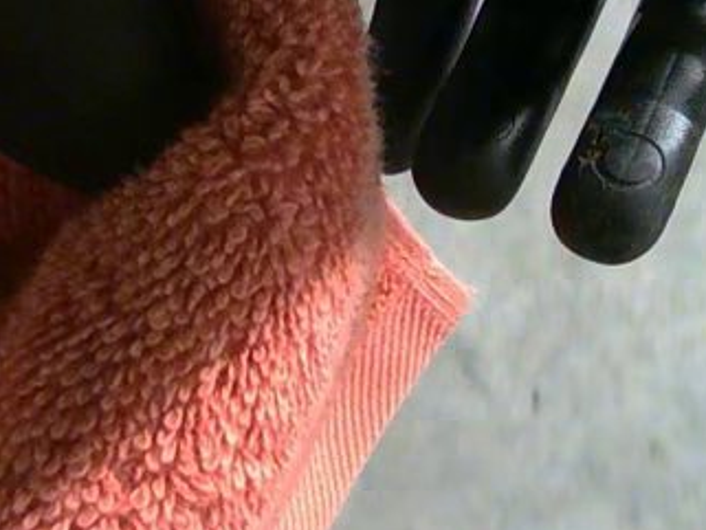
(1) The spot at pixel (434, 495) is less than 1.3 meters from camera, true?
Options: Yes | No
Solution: Yes
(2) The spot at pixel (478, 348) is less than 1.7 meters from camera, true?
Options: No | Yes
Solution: Yes
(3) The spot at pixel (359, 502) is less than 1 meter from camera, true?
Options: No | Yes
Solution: Yes
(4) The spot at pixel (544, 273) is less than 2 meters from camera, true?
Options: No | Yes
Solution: Yes
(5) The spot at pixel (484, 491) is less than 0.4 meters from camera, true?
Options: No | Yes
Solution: No
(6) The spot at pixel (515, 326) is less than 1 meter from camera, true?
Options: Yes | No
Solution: Yes
